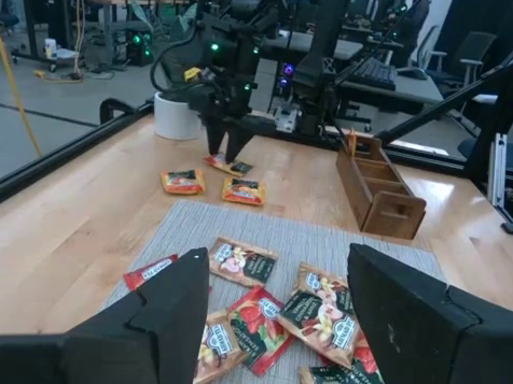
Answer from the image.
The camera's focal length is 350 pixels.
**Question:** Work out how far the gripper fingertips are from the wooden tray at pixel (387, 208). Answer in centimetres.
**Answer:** Roughly 39.6cm.

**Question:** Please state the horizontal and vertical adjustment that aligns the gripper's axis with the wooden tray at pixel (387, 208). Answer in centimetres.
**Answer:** 17.9cm right and 12.0cm down.

